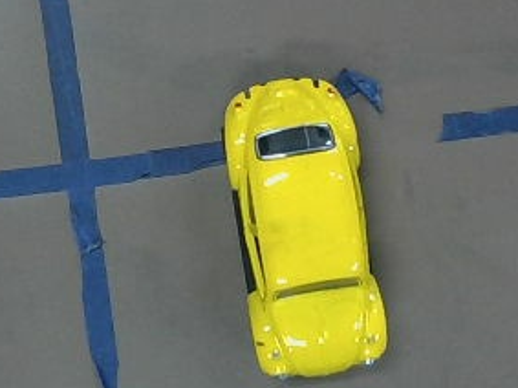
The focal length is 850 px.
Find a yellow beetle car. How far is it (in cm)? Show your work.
Pixel: (290, 132)
Opposite edges: (280, 79), (326, 374)
Span in the image = √((326 − 280)² + (374 − 79)²) = 299 px
True span ≈ 10.5 cm
Distance from the camera = focal length × true span ÷ span in the image = 850 × 10.5 ÷ 299 = 29.8 cm
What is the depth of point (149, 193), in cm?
31.3
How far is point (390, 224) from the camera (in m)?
0.319
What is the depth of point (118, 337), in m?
0.315
